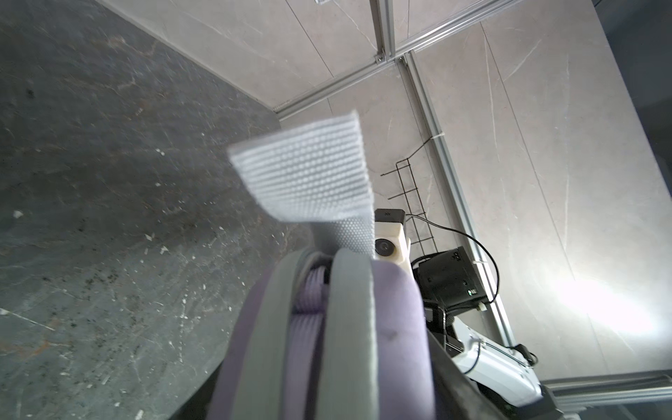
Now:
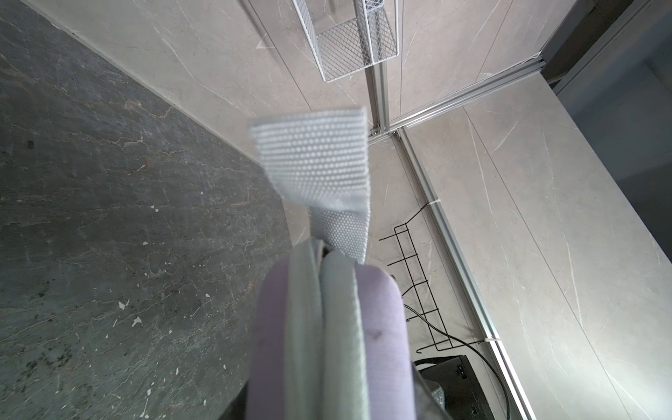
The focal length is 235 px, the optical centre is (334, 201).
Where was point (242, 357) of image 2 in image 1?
[257, 277]
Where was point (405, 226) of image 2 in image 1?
[407, 161]
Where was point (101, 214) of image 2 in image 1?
[113, 159]
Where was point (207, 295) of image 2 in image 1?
[221, 228]
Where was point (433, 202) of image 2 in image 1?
[436, 135]
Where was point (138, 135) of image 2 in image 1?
[129, 77]
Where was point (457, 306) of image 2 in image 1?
[451, 235]
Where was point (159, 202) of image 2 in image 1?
[163, 146]
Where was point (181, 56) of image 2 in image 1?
out of view
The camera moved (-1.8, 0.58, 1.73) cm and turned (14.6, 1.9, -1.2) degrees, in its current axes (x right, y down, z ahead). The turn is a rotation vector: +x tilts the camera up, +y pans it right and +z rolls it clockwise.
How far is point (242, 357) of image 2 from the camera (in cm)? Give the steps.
Match in image 1: (257, 277)
Lens distortion: small, but non-square pixels can throw off triangulation
Depth by eye: about 40.8 cm
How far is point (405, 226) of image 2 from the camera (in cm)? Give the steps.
Match in image 1: (407, 161)
Lens distortion: small
With the camera's turn undone = (407, 161) rotated by (-14.6, -1.9, 1.2) degrees = (398, 223)
Shift in x = 398 - 405 = -7 px, too small to triangulate
Depth by eye: about 75.9 cm
